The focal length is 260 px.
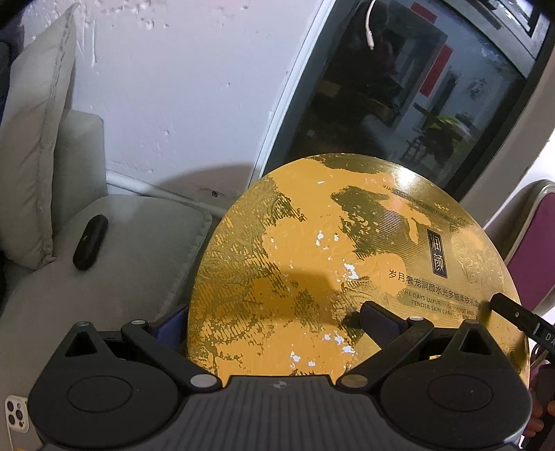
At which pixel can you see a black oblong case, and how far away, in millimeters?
(90, 243), 310 millimeters

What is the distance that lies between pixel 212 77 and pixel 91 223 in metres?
0.307

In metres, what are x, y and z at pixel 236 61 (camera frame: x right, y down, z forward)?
(-0.069, -0.282, 0.323)

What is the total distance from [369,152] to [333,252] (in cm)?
44.6

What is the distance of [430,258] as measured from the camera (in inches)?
7.67

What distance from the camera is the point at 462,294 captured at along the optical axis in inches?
7.07

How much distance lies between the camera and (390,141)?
1.639 ft

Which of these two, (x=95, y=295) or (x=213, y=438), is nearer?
(x=213, y=438)

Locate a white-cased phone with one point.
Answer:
(16, 420)

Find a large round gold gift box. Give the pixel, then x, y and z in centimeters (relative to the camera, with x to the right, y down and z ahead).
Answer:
(312, 243), at (2.1, 0.0, 17.0)

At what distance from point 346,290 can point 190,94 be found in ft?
1.311

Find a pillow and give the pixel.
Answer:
(35, 139)

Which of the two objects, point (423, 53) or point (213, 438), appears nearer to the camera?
point (213, 438)

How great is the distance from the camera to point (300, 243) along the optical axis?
167 mm

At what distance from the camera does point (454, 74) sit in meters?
0.351

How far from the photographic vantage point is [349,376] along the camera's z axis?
61mm

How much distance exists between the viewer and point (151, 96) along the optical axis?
1.208 ft

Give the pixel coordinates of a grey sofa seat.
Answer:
[121, 250]

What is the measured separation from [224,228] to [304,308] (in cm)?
6.8

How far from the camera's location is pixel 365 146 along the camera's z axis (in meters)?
0.521

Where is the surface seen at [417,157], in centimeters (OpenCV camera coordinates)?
(31.5, -19.6, 51.0)

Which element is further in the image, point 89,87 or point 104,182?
point 104,182
